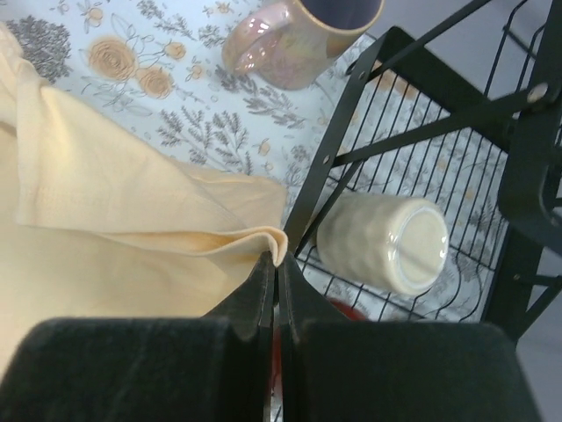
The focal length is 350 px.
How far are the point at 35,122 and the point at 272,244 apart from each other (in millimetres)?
174

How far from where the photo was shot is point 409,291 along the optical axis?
27.9 centimetres

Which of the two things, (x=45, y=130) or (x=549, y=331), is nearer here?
(x=45, y=130)

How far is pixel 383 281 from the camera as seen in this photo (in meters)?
0.279

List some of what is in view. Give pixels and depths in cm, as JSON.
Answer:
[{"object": "mug", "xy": [294, 36], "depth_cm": 27.6}, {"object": "cream cup", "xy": [386, 242], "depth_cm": 26.8}]

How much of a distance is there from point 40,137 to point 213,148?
0.512 ft

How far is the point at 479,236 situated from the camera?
1.470 feet

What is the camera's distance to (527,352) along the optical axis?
0.415m

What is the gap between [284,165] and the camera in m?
0.364

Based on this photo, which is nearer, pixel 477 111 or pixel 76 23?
pixel 477 111

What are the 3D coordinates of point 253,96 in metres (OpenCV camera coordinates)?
(-0.029, -0.123, 0.356)

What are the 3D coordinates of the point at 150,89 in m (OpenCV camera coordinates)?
(-0.123, -0.118, 0.322)

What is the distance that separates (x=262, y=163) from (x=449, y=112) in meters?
0.243

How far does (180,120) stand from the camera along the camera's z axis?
33.0 centimetres

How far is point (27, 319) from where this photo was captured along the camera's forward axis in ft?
0.949

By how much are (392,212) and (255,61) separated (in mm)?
182

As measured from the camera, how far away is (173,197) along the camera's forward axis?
0.212 metres

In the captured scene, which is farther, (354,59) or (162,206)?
(354,59)
